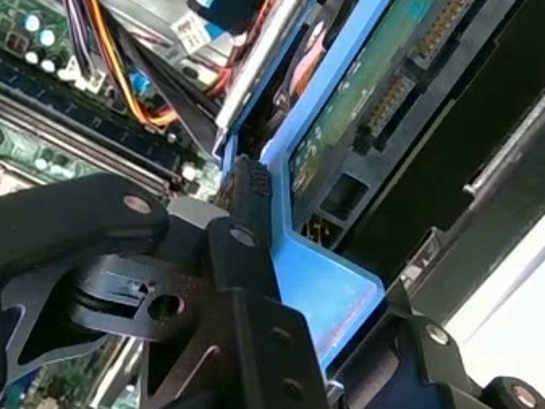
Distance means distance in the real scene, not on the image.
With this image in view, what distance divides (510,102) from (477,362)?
1.164ft

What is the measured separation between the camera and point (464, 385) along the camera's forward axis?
11.3cm

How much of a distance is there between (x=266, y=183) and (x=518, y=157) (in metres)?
0.093

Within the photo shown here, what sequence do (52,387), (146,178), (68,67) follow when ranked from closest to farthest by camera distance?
(68,67) < (146,178) < (52,387)

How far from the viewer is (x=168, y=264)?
0.355 ft

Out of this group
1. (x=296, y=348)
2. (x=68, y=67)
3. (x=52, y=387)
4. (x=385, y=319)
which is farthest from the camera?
(x=52, y=387)

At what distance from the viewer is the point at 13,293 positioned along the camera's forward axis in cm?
8.3

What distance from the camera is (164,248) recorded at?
11.1 cm

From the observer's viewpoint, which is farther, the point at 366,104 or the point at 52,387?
the point at 52,387

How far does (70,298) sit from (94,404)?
28.5 centimetres

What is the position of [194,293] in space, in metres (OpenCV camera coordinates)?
(-0.013, 0.015, 0.109)

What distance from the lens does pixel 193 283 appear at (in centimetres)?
10.9

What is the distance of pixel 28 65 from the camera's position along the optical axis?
0.340m

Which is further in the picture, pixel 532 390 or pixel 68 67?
pixel 68 67

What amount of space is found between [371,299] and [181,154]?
246mm

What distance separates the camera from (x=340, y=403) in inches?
4.93

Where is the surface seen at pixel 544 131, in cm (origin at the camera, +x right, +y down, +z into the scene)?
(8.3, -2.2, 20.0)

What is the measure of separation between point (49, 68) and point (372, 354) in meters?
0.271

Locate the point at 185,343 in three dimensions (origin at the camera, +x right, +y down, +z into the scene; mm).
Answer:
(-15, 24, 109)

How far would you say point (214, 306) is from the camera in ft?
0.314

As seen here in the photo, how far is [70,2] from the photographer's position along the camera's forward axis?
0.280 m

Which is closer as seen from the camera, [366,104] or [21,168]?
[366,104]
